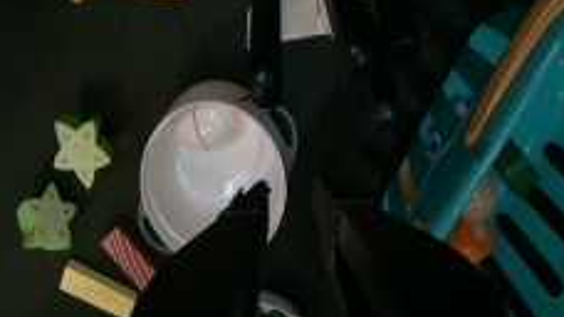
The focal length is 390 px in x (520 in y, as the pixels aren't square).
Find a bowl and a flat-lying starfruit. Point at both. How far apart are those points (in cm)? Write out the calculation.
Bowl: at (206, 169), depth ≈ 33.2 cm
Flat-lying starfruit: at (50, 219), depth ≈ 35.3 cm
Offset across the image ≈ 15.1 cm
Depth offset = 35.3 - 33.2 = 2.1 cm
Total distance = √(offset across the image² + depth offset²) = √(15.1² + 2.1²) = 15.2 cm
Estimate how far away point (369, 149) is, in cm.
33.5
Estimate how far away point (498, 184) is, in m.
0.350
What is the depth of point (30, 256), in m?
0.378
